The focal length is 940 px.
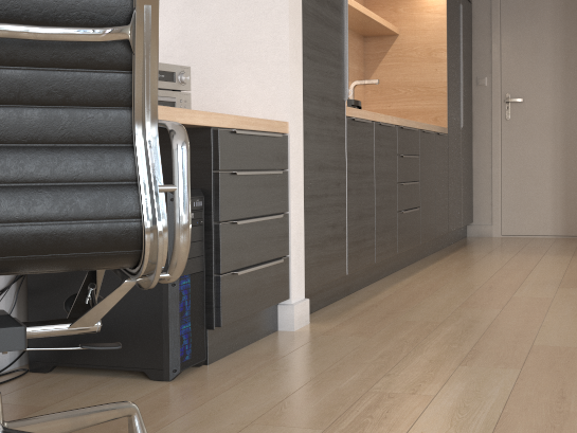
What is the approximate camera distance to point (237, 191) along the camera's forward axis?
290 centimetres

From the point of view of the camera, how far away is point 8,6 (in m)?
1.35

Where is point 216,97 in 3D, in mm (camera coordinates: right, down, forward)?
(-263, -435, 3436)

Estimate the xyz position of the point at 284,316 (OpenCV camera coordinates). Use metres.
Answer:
(-0.01, 0.36, 3.38)

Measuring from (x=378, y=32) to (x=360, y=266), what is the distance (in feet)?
8.67

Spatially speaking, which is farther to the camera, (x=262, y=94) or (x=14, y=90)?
(x=262, y=94)

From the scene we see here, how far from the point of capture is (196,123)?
103 inches

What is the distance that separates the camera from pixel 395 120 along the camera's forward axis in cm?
497

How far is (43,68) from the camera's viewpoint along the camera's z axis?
4.62ft

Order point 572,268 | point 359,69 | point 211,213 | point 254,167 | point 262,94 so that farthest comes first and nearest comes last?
point 359,69
point 572,268
point 262,94
point 254,167
point 211,213

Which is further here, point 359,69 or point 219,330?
point 359,69

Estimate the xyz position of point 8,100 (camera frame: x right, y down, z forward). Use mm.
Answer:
(-415, -173, 1400)

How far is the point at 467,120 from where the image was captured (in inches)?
290

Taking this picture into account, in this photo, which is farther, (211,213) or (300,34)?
(300,34)

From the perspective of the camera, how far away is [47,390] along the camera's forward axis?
2529 millimetres

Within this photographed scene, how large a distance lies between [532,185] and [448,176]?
4.24ft

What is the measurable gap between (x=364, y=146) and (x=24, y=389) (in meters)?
2.24

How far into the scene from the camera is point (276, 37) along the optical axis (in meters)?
3.34

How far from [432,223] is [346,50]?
7.20ft

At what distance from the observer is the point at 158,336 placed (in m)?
2.60

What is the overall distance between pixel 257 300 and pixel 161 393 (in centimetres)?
67

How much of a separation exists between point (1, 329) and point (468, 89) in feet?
20.8

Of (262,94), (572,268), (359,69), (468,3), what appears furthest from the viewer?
(468,3)
